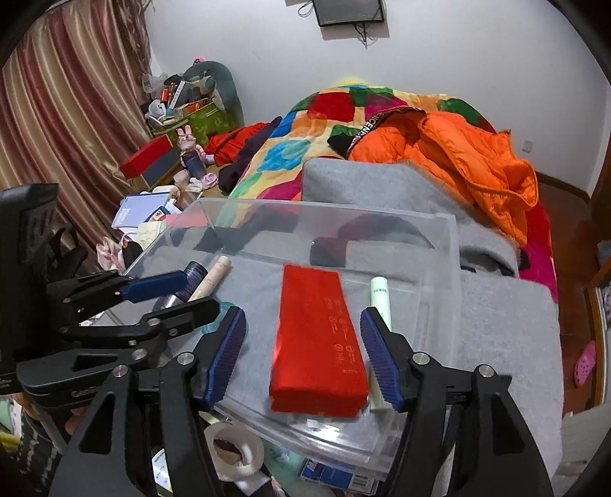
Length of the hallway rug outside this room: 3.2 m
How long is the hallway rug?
3.2 m

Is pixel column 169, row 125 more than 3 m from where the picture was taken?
No.

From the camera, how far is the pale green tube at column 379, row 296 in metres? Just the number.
0.177

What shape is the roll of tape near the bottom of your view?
It is ring-shaped.

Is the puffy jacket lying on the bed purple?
No, it's orange.

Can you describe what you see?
Black gripper fingers with blue pads reach towards a see-through container holding a few items, in a cluttered bedroom with a colourful blanket and striped curtains.

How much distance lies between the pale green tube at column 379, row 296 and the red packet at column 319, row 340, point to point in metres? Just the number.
0.064

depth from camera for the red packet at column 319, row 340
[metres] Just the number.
0.146

